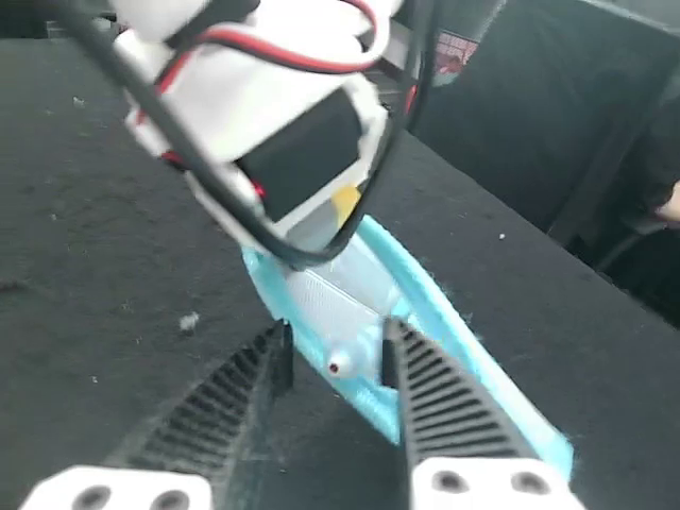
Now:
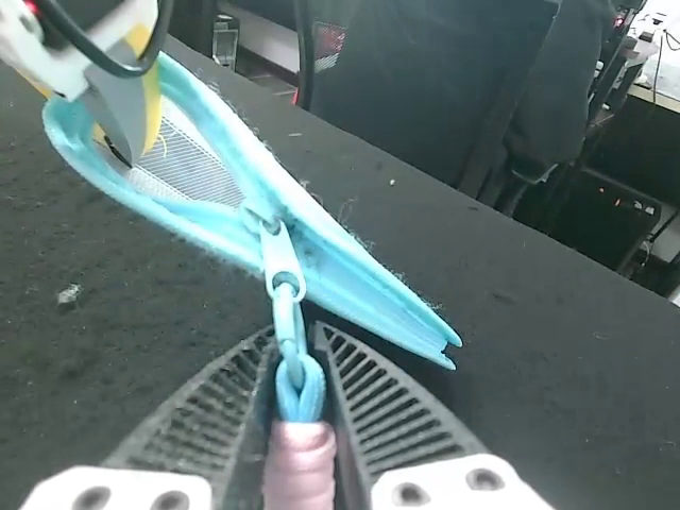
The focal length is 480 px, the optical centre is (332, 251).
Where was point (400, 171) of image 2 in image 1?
[510, 224]
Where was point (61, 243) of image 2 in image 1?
[185, 265]
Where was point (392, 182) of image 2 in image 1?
[502, 236]
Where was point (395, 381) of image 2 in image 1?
on the gripper
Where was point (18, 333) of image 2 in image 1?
[142, 353]
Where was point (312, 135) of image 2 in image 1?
[425, 172]
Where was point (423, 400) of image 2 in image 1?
on the gripper
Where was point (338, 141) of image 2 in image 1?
[450, 182]
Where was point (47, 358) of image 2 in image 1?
[164, 383]
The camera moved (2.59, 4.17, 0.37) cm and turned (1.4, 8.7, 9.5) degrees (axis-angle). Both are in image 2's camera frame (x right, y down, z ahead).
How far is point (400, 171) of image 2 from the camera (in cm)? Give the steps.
In image 1: (510, 224)
Lens distortion: small
Without the rotation = (510, 224) rotated by (-1.4, -8.7, -9.5) degrees = (425, 215)
Shift in y = 215 - 171 = 44 px
Pixels from centre = 215 - 251 = -36 px
Depth = (focal length × move down - pixels from centre × move ahead) / shift = (480 × 4.17 - (-36) × 0.37) / 44 = (2001.6 - (-13.32)) / 44 = 2014.92 / 44 = 45.8 cm
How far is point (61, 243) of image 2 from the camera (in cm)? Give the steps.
In image 1: (185, 265)
Lens distortion: small
Without the rotation = (185, 265) rotated by (-1.4, -8.7, -9.5) degrees = (106, 310)
Shift in y = 310 - 243 = 67 px
Pixels from centre = 310 - 251 = 59 px
Depth = (focal length × move down - pixels from centre × move ahead) / shift = (480 × 4.17 - 59 × 0.37) / 67 = (2001.6 - 21.83) / 67 = 1979.77 / 67 = 29.5 cm
